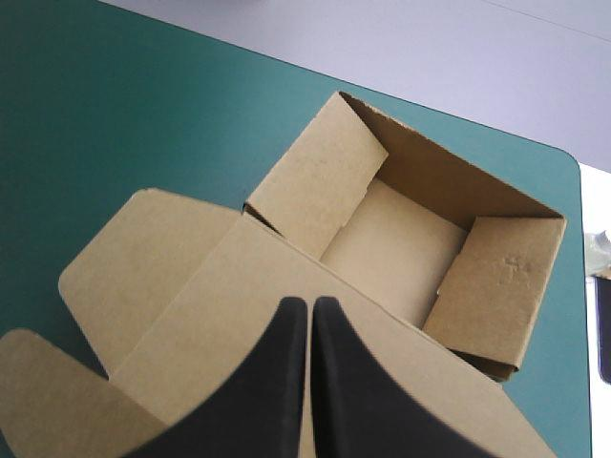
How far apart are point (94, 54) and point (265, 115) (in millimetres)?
245

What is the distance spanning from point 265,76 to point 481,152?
1.056 ft

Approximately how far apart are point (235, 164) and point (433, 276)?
0.905 feet

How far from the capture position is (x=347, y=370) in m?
0.084

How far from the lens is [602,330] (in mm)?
596

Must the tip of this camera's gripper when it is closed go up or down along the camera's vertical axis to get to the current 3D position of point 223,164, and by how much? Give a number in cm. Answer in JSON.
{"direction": "up", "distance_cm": 8.5}

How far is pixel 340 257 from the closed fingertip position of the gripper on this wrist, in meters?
0.428

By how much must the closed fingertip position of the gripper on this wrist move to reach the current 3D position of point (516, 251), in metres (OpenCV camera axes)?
(0.222, 0.015, 0.380)

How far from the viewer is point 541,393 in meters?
0.510

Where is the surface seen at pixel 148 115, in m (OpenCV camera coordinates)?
(-0.199, -0.116, 0.604)

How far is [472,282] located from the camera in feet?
1.683

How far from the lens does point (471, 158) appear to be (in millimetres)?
655

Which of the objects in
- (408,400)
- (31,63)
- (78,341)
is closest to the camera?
(408,400)

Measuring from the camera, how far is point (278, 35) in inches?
28.17

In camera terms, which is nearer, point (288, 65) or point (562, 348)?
point (562, 348)

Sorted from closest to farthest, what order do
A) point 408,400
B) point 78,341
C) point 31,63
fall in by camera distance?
1. point 408,400
2. point 78,341
3. point 31,63

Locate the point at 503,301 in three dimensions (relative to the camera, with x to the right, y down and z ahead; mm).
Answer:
(195, 92, 465)

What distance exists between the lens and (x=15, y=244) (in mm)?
492

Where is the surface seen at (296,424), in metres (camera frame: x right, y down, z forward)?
(-0.001, 0.032, 0.071)

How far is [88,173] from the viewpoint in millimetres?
548

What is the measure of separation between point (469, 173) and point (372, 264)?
14.8cm

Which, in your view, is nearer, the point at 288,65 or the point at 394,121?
the point at 394,121

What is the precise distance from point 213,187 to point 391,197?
0.736ft

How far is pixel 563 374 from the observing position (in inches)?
20.68

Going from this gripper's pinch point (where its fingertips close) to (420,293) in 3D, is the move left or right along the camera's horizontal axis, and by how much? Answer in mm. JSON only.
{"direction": "right", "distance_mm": 131}

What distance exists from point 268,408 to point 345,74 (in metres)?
0.669
